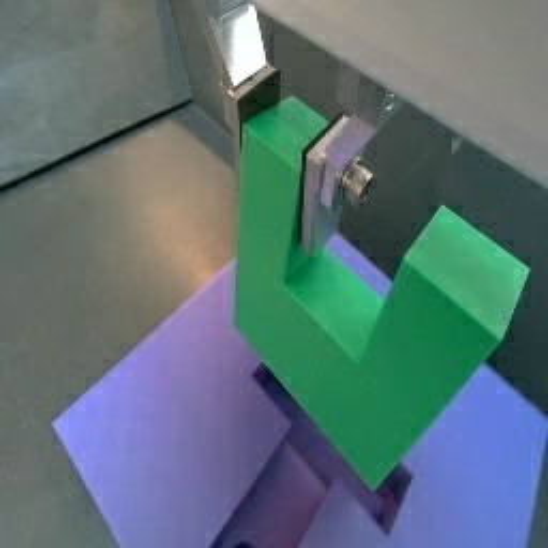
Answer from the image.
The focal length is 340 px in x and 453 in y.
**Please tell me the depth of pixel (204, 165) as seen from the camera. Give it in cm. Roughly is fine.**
about 40 cm

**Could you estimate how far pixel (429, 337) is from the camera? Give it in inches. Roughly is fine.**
about 4 in

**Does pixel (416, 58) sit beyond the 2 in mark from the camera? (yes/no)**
yes

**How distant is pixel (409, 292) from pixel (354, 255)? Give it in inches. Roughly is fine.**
about 7 in

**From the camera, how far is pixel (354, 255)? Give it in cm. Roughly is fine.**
about 29 cm

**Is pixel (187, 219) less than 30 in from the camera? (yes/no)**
yes

